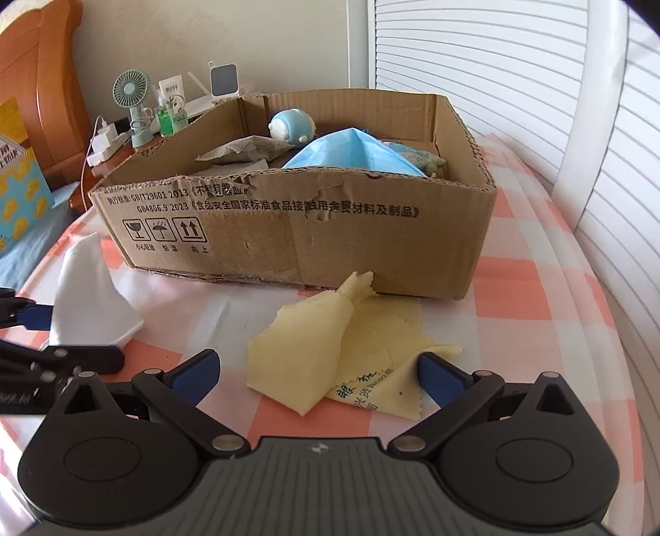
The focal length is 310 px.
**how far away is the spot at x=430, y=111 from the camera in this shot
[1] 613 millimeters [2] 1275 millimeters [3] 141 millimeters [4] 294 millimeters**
4

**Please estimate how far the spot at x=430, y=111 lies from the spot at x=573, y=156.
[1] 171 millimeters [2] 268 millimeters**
1

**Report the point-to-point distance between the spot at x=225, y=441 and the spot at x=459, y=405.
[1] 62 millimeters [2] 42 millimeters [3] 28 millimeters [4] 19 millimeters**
1

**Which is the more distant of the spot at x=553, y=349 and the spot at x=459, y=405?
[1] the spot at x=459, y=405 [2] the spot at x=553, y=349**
2

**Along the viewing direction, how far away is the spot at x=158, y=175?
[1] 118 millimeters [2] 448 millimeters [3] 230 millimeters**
3

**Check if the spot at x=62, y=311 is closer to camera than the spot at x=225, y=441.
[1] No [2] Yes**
1

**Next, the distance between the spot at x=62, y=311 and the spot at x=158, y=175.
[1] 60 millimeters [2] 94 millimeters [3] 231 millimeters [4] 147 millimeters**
4

